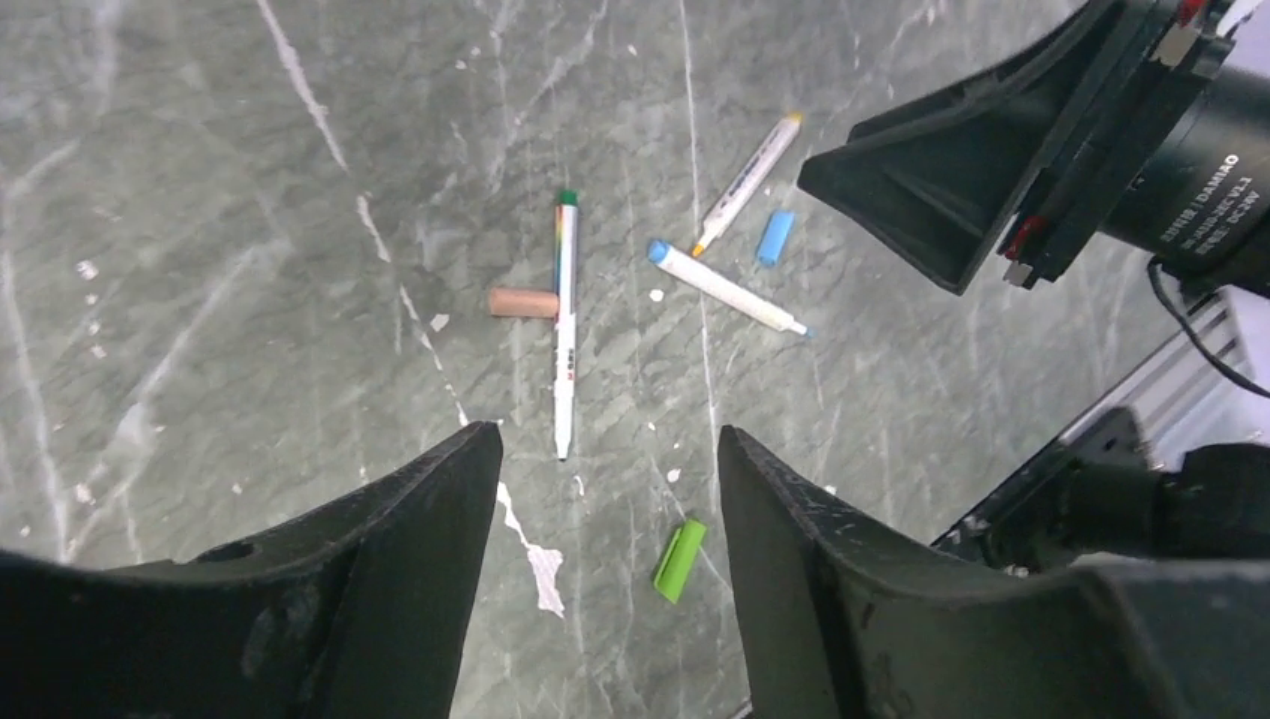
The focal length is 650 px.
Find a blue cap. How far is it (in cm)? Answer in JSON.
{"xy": [782, 217], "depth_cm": 36.8}
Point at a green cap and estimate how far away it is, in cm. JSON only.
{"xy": [685, 542], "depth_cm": 33.2}
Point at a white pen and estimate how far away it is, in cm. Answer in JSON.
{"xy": [566, 210], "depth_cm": 31.2}
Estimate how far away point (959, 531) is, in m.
0.430
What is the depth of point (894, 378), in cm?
41.2
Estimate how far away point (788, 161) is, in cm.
38.3
